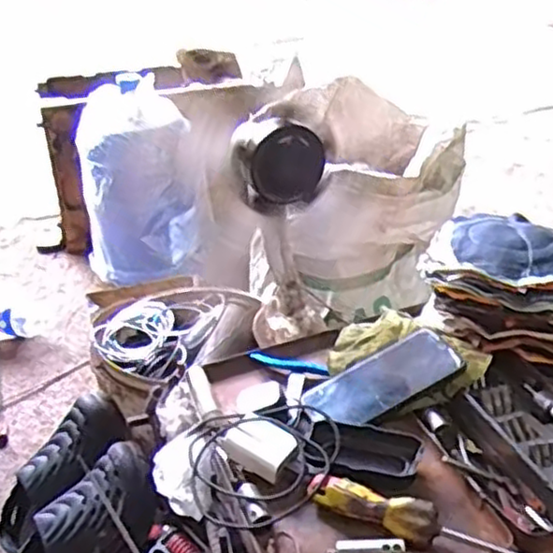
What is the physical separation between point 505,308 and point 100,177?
3.419 feet

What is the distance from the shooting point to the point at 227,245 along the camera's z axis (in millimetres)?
1664

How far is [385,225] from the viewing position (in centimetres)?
106.0

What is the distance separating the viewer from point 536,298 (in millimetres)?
750

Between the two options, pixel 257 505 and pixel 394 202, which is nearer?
pixel 257 505

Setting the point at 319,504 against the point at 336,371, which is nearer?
the point at 319,504

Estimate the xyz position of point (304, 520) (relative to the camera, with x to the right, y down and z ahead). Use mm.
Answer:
(25, 222, 654)

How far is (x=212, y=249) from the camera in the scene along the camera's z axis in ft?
5.410

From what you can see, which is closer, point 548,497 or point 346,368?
point 548,497

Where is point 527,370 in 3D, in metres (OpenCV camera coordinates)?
(0.263, 0.099, 0.771)

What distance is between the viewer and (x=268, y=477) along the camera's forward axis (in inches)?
27.07

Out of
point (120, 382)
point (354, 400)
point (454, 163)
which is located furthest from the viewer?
point (454, 163)

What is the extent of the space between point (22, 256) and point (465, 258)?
147.2cm

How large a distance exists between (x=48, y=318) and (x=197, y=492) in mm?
965

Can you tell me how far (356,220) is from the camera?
84.1cm

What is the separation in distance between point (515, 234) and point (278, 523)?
0.401 m

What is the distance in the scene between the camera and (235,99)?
5.493 feet

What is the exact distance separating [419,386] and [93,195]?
1.041 m

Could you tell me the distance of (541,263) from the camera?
768 millimetres

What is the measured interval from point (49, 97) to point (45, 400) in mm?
775

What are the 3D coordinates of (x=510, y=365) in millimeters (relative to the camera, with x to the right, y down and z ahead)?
(249, 95, 780)

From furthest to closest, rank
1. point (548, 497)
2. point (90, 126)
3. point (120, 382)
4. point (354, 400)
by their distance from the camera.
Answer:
point (90, 126)
point (120, 382)
point (354, 400)
point (548, 497)

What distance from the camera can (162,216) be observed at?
1.598 metres
